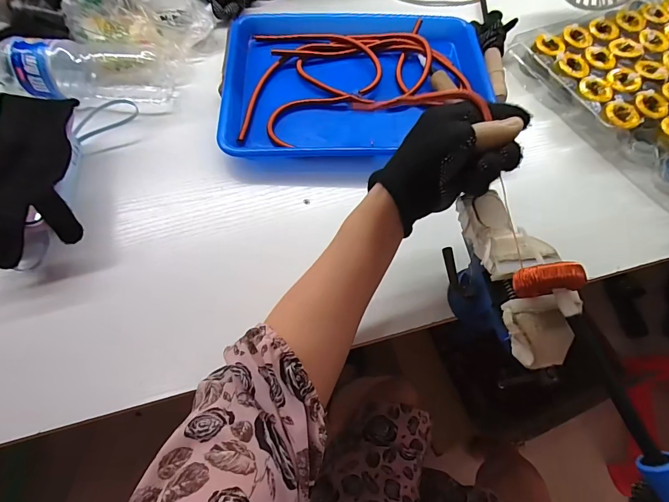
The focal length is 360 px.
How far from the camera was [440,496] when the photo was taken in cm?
61.4

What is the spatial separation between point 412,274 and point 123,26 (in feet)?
1.506

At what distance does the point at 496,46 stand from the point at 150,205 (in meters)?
0.494

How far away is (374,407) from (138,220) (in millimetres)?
430

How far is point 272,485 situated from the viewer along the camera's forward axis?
20.0 cm

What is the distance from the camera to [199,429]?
0.707 ft

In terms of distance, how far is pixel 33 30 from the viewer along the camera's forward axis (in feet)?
1.668

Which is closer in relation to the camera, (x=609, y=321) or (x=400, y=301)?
(x=400, y=301)

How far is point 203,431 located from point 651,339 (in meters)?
1.407

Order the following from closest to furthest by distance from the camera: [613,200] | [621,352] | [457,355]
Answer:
[613,200] < [457,355] < [621,352]

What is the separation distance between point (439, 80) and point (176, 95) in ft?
1.120

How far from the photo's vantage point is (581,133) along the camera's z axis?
47.5 cm

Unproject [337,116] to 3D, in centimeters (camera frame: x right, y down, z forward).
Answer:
(0.3, -16.6, 46.0)

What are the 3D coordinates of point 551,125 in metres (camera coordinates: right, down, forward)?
(0.285, -0.164, 0.495)

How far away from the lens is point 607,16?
20.66 inches

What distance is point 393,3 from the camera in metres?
0.591

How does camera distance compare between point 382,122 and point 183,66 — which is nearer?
point 382,122

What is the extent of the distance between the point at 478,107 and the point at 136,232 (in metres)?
0.358

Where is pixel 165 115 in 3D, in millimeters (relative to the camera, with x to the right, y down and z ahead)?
(-221, -175, 476)

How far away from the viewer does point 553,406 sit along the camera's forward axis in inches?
30.76

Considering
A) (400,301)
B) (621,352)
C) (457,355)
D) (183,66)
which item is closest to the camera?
(400,301)

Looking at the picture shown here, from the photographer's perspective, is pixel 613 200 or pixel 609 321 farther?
pixel 609 321

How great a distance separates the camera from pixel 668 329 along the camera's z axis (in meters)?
1.130
